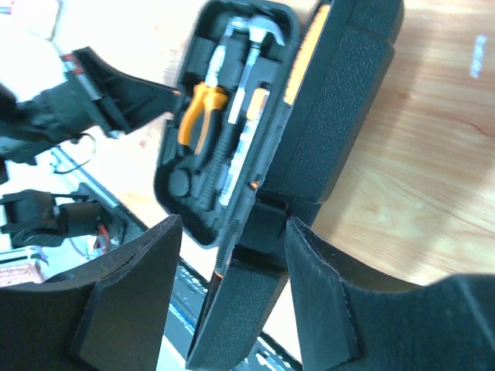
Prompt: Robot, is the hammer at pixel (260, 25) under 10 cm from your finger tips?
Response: no

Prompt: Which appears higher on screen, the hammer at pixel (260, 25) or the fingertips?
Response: the hammer at pixel (260, 25)

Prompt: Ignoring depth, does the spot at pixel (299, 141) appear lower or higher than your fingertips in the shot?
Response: higher

